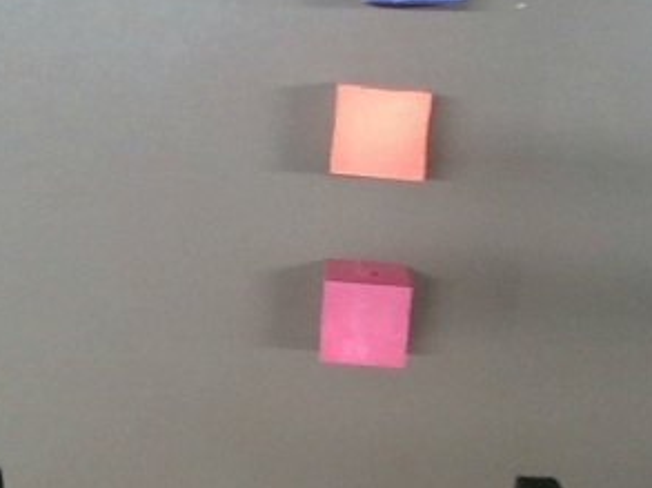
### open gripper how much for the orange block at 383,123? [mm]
about 61 mm

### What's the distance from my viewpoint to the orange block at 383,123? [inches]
about 22.6 in

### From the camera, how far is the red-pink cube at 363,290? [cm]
about 59.5 cm

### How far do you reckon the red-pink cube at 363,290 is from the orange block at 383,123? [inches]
about 4.5 in

